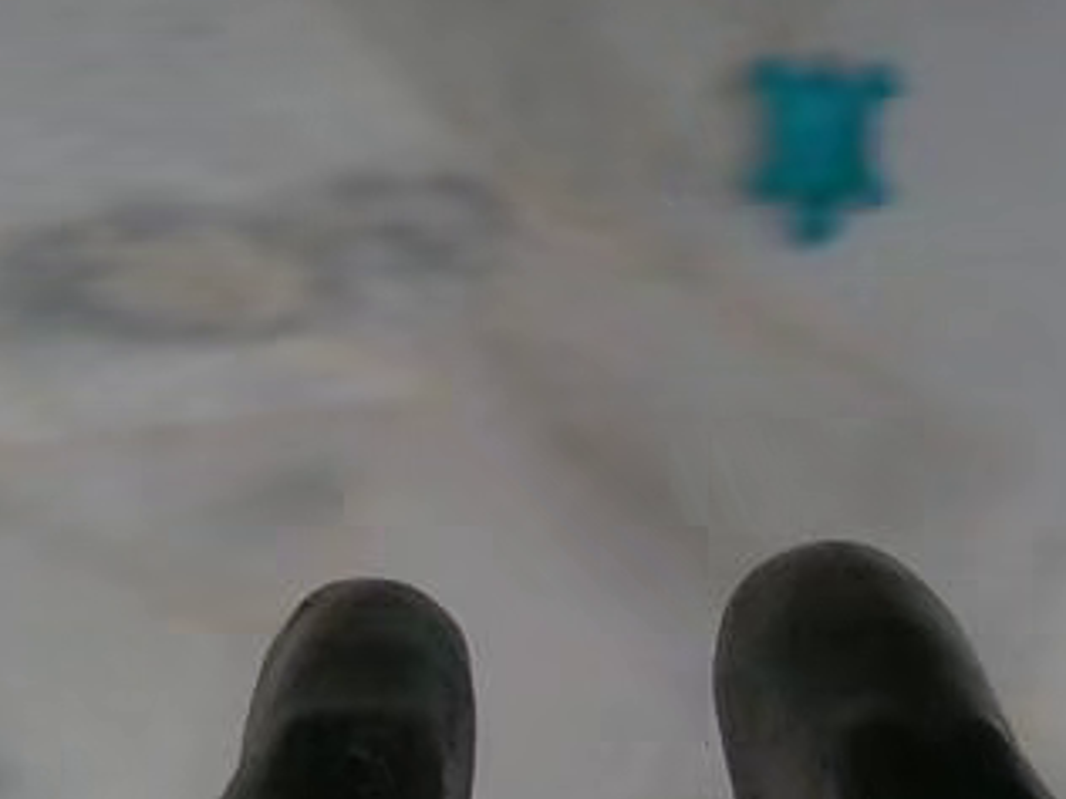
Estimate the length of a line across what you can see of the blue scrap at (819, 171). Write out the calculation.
Actual size ≈ 9.1 cm
Opposite edges: (815, 244), (827, 63)
Size in the image = √((827 - 815)² + (244 - 63)²) = 181 px
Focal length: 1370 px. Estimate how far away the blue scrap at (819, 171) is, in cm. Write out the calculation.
Distance from the camera = focal length × actual size / size in the image = 1370 × 9.1 / 181 = 68.9 cm
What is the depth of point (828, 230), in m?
0.65
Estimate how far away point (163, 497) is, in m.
0.67
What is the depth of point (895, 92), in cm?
66.9
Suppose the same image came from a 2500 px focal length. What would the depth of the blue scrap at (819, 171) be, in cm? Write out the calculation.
Distance from the camera = focal length × actual size / size in the image = 2500 × 9.1 / 181 = 125.7 cm
